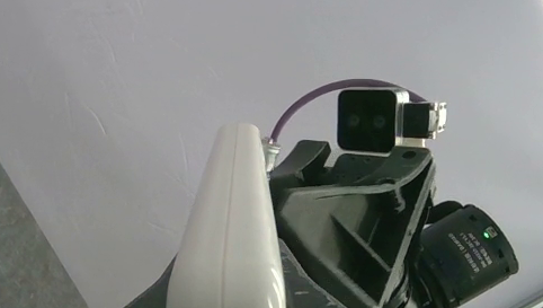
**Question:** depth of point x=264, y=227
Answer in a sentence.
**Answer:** Looking through the camera, point x=264, y=227 is about 3.8 inches away.

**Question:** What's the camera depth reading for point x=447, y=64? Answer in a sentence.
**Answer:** Measured from the camera, point x=447, y=64 is 34.1 inches away.

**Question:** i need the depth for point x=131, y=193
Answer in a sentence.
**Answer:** By my estimate, point x=131, y=193 is 31.9 inches from the camera.

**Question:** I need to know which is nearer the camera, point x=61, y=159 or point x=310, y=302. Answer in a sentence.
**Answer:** Of point x=61, y=159 and point x=310, y=302, the lower depth value goes to point x=310, y=302.

